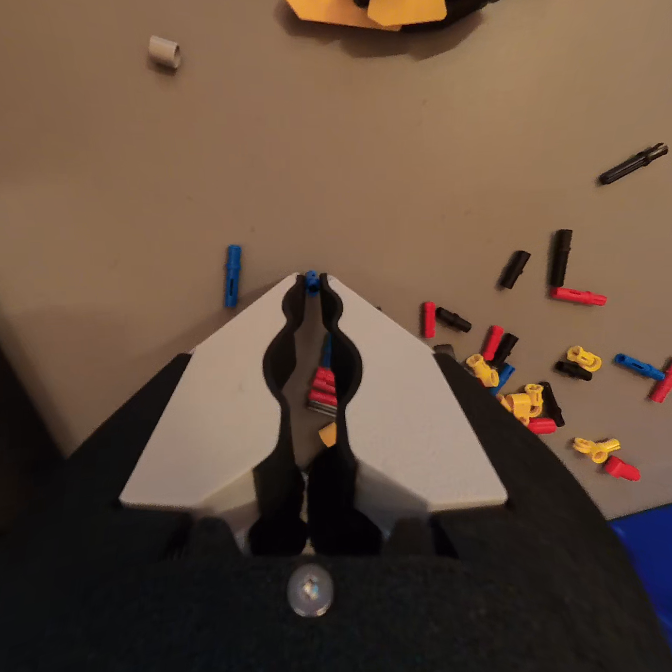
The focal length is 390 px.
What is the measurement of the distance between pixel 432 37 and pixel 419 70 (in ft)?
0.04

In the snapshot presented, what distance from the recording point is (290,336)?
107 mm

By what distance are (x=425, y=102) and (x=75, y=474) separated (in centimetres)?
15.4

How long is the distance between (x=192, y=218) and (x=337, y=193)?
56 mm

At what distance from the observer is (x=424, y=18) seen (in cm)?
12.0

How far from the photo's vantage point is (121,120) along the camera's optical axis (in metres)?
0.13

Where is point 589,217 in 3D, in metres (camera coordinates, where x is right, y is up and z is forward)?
(0.104, 0.049, 0.165)

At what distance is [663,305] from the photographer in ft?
0.60

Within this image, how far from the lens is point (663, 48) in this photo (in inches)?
5.75

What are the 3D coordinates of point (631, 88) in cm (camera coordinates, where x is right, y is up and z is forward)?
(11.1, 9.4, 14.9)

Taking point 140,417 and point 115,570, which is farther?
point 140,417

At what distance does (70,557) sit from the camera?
56 millimetres

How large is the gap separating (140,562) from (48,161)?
0.14m

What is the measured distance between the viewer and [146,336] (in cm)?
15.7

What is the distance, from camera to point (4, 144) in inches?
5.01

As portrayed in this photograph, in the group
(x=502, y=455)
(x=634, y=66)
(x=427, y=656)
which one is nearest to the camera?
(x=427, y=656)

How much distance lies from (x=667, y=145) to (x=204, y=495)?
201mm

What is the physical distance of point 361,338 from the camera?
10.2 cm

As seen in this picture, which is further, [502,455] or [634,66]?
[634,66]

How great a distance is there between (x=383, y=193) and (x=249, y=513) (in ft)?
0.40

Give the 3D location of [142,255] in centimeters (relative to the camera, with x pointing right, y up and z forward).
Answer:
(-7.5, 3.1, 14.6)

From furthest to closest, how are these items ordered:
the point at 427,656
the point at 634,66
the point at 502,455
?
1. the point at 634,66
2. the point at 502,455
3. the point at 427,656
